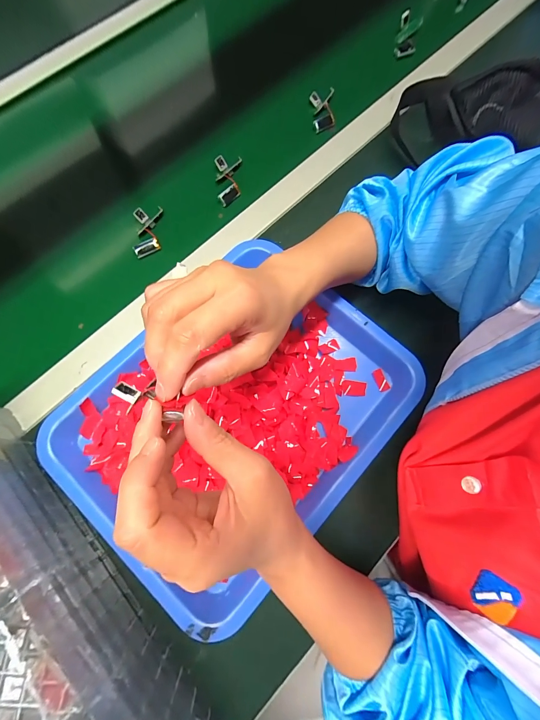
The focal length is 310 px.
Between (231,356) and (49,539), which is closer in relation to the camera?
(231,356)

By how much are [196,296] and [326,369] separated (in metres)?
0.210

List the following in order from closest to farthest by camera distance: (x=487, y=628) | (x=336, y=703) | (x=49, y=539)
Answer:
(x=487, y=628) < (x=336, y=703) < (x=49, y=539)

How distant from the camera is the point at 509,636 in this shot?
153 mm

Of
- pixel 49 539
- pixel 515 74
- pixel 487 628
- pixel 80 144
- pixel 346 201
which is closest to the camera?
pixel 487 628

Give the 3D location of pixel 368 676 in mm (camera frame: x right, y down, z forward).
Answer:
(65, 209, 203)

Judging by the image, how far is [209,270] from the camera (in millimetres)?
177

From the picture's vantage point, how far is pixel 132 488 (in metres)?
0.128

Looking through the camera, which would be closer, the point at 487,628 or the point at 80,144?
the point at 487,628

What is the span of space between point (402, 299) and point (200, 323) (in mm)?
275

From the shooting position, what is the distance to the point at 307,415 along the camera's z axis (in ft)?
1.078

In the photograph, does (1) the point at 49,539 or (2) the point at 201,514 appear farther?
(1) the point at 49,539

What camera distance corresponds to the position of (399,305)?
35.8 cm

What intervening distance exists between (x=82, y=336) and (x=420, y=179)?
5.425ft

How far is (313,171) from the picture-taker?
0.428 meters

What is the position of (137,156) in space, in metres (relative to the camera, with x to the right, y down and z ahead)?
(-0.539, -0.827, 1.246)

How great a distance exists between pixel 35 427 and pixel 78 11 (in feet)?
4.183

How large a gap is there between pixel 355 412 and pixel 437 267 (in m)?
0.162

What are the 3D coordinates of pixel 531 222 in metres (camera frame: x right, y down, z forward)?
(0.169, -0.089, 0.199)

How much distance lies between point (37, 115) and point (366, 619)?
1347 millimetres

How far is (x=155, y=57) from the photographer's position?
0.744 m

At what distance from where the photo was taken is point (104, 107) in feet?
3.087

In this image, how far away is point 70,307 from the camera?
1.426 meters
